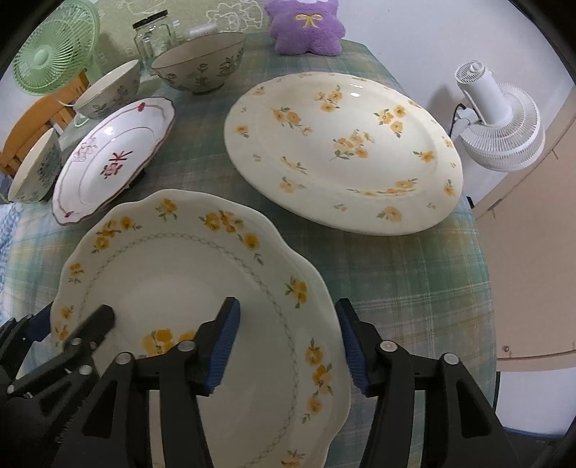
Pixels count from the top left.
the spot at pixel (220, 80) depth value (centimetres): 20.4
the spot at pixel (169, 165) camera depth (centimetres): 17.9
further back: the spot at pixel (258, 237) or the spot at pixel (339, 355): spot at pixel (258, 237)
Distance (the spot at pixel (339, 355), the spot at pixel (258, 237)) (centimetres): 7.1
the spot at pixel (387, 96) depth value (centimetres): 17.9
